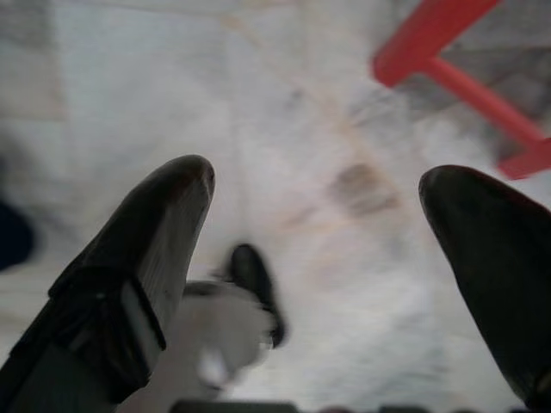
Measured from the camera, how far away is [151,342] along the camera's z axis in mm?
68

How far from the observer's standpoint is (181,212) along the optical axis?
7.7 centimetres

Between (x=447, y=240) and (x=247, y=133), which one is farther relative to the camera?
(x=247, y=133)

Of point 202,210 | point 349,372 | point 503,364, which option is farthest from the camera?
point 349,372

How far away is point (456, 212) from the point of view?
3.39 inches

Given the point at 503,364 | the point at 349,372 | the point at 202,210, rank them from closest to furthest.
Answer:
the point at 503,364 < the point at 202,210 < the point at 349,372

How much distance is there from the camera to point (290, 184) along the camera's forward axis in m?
0.642

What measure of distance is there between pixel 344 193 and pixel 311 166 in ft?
0.258

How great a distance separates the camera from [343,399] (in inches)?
24.55

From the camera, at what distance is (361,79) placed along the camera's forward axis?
644 millimetres

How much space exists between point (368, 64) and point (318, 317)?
0.473m

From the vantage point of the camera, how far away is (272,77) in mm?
644

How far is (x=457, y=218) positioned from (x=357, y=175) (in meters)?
0.569

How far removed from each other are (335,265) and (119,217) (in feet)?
1.952

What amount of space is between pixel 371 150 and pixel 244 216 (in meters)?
0.262

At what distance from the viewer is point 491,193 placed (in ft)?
0.260

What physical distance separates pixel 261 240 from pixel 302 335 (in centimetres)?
19.0

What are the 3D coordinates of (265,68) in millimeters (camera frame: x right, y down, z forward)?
(-19, -245, 645)

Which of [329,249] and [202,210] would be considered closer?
[202,210]

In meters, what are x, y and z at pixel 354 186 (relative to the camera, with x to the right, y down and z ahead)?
(0.143, -0.027, 0.642)

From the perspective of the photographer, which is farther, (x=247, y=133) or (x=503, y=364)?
(x=247, y=133)

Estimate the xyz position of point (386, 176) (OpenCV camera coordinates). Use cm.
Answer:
(20.2, -4.5, 64.2)

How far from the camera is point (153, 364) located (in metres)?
0.069
